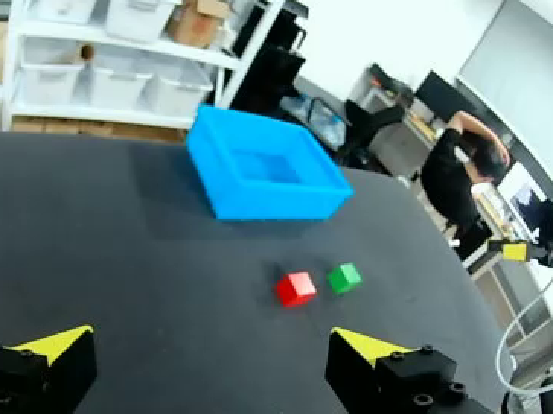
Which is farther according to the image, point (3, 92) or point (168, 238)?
point (3, 92)

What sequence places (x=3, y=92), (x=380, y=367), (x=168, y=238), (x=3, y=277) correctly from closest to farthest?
1. (x=380, y=367)
2. (x=3, y=277)
3. (x=168, y=238)
4. (x=3, y=92)

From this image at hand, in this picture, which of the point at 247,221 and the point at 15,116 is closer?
the point at 247,221

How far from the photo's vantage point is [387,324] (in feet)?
1.481

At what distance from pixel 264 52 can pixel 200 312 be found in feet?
5.305

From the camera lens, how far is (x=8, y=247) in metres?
0.214

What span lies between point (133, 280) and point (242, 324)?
0.121m

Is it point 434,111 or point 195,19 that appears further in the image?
point 434,111

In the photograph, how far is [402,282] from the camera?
0.563 meters

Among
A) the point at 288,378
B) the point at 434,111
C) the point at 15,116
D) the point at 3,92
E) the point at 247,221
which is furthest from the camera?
the point at 434,111

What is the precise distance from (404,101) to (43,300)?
3112 millimetres

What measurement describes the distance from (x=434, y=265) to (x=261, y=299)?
20.98 inches

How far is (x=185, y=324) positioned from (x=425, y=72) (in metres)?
3.372

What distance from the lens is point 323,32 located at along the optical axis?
2.089 m

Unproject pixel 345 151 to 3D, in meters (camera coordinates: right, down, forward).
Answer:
(0.322, -0.254, 1.455)

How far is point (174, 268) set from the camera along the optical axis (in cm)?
31.7

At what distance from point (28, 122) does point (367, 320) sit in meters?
1.580

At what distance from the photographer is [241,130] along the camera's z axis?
515 millimetres

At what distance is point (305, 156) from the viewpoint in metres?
0.578

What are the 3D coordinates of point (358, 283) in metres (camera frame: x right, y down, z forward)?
(0.122, 0.109, 0.446)

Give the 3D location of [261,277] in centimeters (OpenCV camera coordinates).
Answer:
(-1.7, 8.4, 37.7)

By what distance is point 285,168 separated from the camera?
59.2 centimetres

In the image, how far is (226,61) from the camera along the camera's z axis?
1445 millimetres
